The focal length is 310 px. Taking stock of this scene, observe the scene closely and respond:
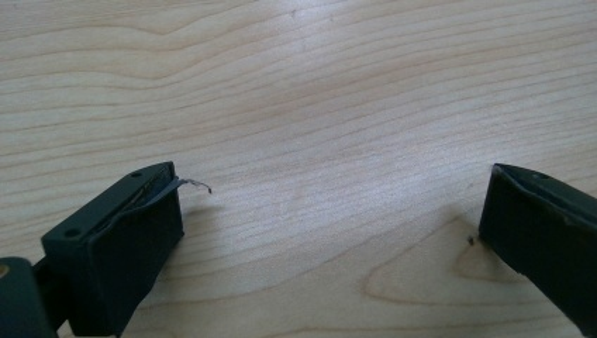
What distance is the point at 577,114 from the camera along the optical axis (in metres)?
0.144

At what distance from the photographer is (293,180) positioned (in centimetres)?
13.3

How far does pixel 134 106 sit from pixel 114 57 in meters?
0.036

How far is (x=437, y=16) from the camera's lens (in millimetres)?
171

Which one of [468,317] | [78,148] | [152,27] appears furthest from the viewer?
[152,27]

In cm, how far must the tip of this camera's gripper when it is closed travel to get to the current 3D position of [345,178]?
2.4

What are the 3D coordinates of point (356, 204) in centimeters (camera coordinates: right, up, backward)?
(2.4, -1.5, -12.9)

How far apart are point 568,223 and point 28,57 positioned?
23.8 cm

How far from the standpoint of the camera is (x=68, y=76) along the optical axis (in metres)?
0.158

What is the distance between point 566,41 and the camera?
16.2 cm

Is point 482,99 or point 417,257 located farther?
point 482,99

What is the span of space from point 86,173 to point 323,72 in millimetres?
121

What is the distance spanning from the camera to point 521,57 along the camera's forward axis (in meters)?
0.158

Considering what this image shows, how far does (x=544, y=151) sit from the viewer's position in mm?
137

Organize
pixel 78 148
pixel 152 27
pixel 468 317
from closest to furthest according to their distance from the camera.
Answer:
pixel 468 317
pixel 78 148
pixel 152 27

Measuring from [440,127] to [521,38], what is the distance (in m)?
0.077

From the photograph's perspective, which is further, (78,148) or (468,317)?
(78,148)

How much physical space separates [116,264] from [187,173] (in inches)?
2.85

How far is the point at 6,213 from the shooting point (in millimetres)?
130

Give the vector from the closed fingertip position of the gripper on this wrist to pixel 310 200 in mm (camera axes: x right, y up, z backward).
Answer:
(-5, -11, -18)

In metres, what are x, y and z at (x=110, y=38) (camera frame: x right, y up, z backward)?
(-0.104, 0.072, -0.168)

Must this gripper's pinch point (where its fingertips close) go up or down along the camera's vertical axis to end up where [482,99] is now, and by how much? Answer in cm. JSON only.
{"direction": "up", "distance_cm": 3.6}

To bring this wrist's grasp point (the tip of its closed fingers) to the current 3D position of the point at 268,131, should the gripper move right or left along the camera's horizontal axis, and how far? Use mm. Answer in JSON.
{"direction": "left", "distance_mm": 24}

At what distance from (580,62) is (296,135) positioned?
0.152 m

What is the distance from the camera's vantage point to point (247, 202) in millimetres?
130

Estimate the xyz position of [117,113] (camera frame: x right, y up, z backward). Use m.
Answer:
(-0.089, 0.027, -0.149)
